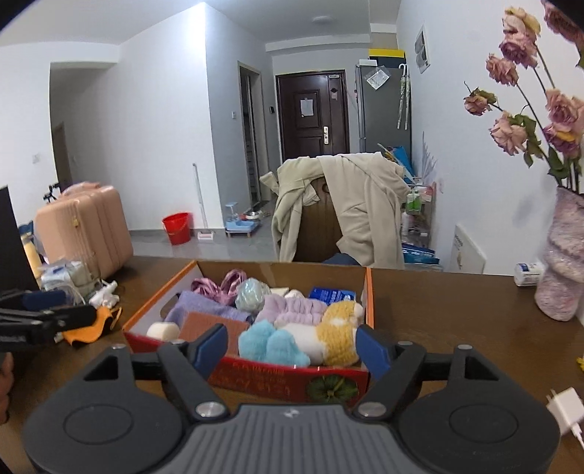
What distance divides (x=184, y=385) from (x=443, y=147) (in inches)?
71.14

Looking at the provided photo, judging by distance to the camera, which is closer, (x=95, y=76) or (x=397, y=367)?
(x=397, y=367)

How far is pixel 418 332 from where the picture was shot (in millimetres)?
373

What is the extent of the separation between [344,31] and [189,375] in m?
4.54

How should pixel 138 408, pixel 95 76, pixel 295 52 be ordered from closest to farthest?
pixel 138 408, pixel 95 76, pixel 295 52

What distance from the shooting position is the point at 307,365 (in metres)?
0.28

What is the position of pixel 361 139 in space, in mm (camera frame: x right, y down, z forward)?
(729, -1046, 2744)

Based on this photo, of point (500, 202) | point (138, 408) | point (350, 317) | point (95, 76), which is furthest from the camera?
point (95, 76)

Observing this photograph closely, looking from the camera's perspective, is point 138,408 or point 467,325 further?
point 467,325

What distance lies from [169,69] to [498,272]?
3.27m

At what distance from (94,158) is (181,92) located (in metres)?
1.77

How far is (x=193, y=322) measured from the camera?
351 mm

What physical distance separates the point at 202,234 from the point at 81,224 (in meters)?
2.53

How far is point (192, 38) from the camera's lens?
2204mm

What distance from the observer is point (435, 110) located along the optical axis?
153.2cm

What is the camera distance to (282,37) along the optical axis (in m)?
3.51

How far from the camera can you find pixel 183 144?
268.9 centimetres

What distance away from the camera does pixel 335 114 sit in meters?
4.22

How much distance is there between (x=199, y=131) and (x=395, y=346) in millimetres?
2928

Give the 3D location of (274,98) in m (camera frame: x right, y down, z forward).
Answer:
(-0.305, -2.397, 4.296)

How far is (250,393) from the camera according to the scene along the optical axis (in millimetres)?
291

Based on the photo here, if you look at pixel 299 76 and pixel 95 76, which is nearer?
pixel 95 76

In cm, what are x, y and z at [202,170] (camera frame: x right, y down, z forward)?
(-93.9, -71.8, 275.8)
